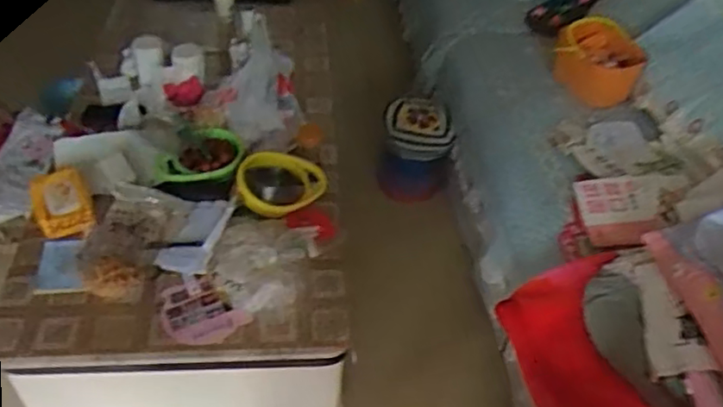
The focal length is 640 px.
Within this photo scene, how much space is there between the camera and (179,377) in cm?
125.6

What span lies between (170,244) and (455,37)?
1.36 m

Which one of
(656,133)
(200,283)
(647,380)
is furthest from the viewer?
(656,133)

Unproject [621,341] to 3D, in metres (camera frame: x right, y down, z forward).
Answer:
(0.479, 0.253, 1.177)

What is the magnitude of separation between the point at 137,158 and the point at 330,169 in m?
0.46

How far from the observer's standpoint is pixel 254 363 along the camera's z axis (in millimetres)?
1221

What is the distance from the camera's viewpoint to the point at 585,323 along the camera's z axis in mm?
1224

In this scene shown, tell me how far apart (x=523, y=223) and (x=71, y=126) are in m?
1.21

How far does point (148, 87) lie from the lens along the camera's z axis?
178.9 cm

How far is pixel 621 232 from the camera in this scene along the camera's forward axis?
4.974ft

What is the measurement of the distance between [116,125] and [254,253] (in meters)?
0.66

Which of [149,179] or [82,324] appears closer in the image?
[82,324]

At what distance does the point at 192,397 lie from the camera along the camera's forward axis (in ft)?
4.33

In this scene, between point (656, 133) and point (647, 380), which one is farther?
point (656, 133)

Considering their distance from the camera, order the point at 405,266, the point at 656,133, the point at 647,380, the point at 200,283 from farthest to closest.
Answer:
1. the point at 405,266
2. the point at 656,133
3. the point at 200,283
4. the point at 647,380

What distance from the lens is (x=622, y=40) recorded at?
1832 mm

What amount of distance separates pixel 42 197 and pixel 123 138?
10.03 inches

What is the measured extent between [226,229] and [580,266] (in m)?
0.73

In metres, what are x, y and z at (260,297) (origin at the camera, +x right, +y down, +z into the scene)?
(-0.196, 0.184, 1.246)

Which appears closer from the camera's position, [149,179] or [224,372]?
[224,372]

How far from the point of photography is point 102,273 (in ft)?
4.06

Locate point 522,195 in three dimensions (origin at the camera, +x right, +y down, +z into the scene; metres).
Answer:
(0.424, -0.022, 1.687)

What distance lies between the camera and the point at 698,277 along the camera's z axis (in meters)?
1.12
